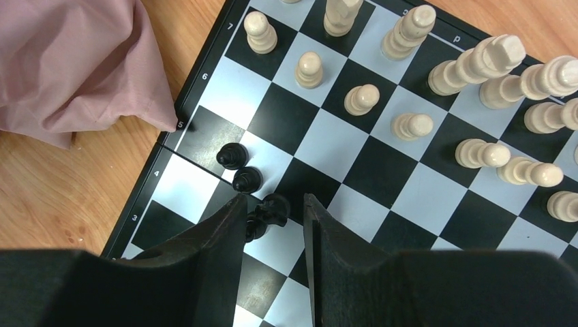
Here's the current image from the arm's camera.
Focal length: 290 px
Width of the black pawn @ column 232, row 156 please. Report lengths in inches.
0.6 in, roughly.
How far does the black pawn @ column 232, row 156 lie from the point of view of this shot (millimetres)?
The camera is 156 mm from the black pawn @ column 232, row 156.
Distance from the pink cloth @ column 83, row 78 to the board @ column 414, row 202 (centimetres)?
They're about 19.2 cm apart.
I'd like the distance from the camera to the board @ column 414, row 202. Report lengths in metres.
That's 0.167 m.
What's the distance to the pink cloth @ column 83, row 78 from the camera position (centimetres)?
It's about 15.2 cm away.
